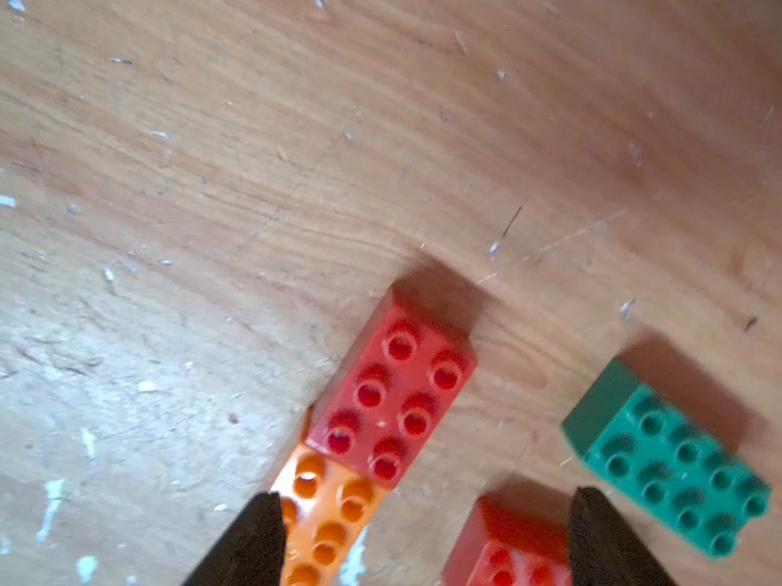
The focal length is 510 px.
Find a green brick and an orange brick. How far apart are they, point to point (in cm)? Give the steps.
Green brick: pixel (641, 444), depth: about 16.4 cm
Orange brick: pixel (331, 500), depth: about 15.7 cm
Gap in the image plane: about 10.0 cm
Depth gap = 16.4 - 15.7 = 0.7 cm
Distance = sqrt(gap in the image plane^2 + depth gap^2) = sqrt(10.0^2 + 0.7^2) = 10.0 cm
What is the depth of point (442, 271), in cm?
16.8
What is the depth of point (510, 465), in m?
0.183
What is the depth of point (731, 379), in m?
0.184
